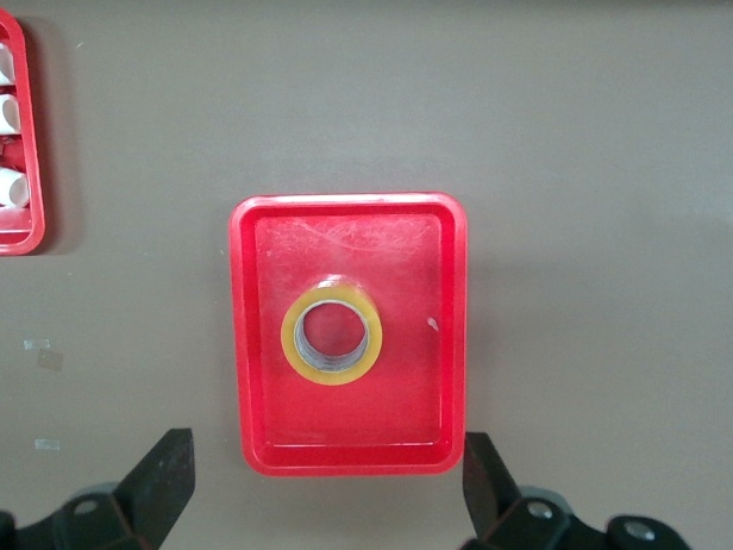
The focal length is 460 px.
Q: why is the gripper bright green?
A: the gripper isn't green, it's black.
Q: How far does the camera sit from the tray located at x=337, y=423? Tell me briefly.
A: Depth: 22.5 inches.
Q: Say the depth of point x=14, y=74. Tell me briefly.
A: 19.5 inches.
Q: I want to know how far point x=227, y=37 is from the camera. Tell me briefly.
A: Around 20.2 inches.
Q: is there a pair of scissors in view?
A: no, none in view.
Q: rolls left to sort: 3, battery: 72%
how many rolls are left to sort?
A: there are 3 rolls left to sort.
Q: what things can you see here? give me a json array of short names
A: ["red tray", "roll of yellow tape", "second red tray, partly in view", "white objects in the second tray", "gripper fingers", "small bits of tape on the surface", "grey surface"]
